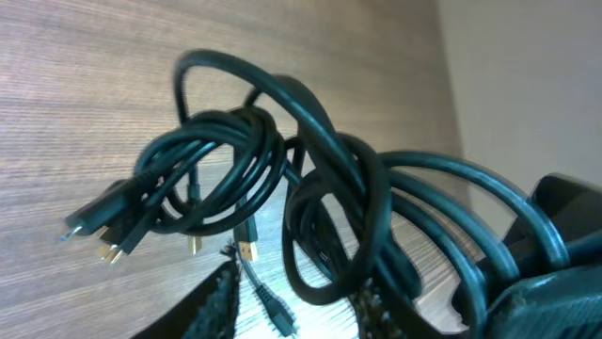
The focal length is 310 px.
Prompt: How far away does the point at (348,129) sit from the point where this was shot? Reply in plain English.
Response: It's roughly 17.4 inches from the lens.

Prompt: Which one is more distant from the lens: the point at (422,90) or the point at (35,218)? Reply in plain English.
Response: The point at (422,90) is further.

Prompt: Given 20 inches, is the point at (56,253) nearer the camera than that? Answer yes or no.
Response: Yes

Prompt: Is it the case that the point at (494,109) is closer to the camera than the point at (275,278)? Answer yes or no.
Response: No

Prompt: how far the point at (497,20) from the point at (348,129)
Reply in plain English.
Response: Best guess: 18.8 inches.

